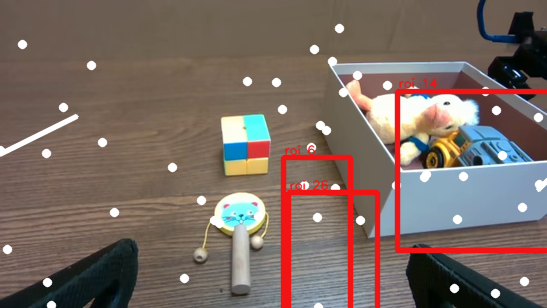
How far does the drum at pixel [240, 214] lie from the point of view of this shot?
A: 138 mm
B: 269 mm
B: 269 mm

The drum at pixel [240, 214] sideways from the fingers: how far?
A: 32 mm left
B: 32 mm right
A: 32 mm left

